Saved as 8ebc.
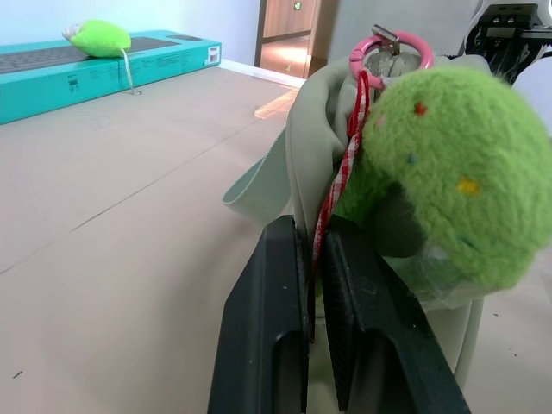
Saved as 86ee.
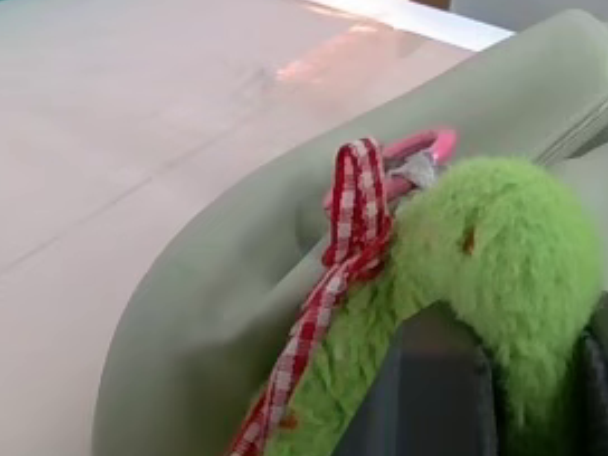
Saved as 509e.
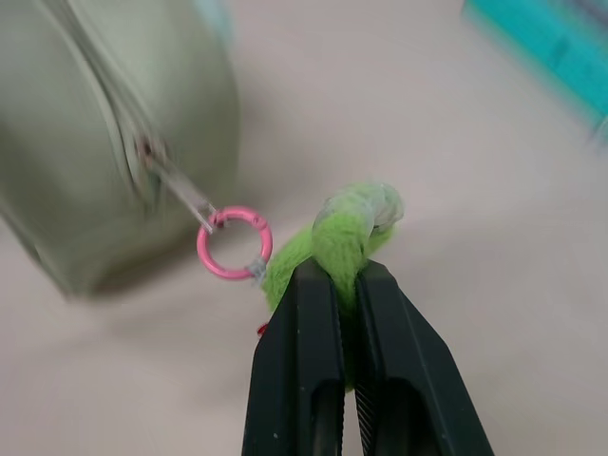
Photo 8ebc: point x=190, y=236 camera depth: 27 cm
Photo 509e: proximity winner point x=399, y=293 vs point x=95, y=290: point x=399, y=293
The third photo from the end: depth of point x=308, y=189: 8 cm
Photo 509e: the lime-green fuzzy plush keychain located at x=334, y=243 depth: 8 cm
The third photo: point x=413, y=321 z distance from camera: 7 cm
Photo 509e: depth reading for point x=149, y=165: 16 cm
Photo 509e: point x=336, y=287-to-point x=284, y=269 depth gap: 3 cm
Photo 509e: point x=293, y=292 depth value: 7 cm
